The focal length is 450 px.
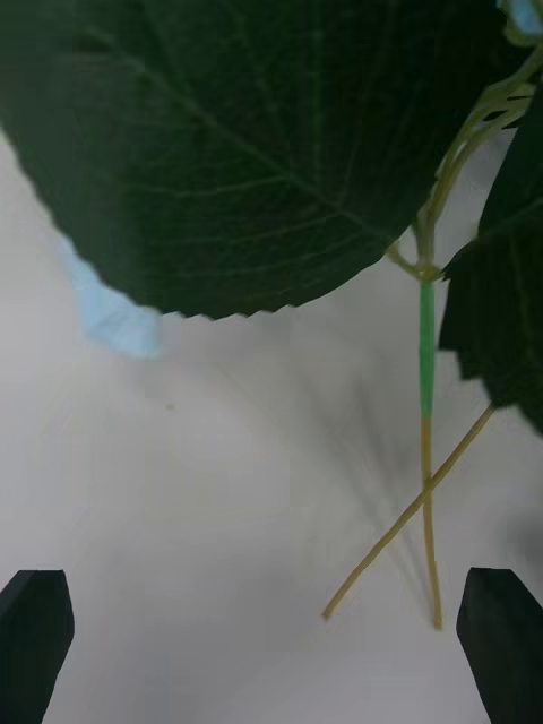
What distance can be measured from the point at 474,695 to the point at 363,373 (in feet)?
0.62

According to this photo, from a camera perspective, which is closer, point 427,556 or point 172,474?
point 172,474

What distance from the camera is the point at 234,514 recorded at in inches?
7.40

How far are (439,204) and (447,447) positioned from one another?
3.93 inches

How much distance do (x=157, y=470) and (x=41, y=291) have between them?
81 mm

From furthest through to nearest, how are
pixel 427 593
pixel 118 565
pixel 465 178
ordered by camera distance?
pixel 427 593 → pixel 118 565 → pixel 465 178

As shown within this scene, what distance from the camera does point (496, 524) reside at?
0.20 metres

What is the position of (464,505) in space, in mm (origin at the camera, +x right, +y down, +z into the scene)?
(88, 64, 199)

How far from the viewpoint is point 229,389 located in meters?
0.17

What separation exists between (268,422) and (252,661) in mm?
122

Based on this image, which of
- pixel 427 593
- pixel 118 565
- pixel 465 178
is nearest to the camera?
pixel 465 178

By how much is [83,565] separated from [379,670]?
6.03 inches

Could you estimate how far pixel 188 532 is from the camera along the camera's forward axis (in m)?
0.19

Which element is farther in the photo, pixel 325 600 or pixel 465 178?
pixel 325 600

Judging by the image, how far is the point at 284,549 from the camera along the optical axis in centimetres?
19.5

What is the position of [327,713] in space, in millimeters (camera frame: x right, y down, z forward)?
(30, 178, 222)

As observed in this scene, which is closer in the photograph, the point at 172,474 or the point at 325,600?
the point at 172,474

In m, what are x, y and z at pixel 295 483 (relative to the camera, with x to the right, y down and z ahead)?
(0.011, 0.051, 0.187)

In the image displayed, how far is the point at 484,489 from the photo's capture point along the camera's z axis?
197 millimetres

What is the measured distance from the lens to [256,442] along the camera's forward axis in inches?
7.11

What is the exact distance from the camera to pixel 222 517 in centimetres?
18.8

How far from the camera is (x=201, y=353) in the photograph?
0.17 metres

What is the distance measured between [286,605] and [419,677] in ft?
0.28
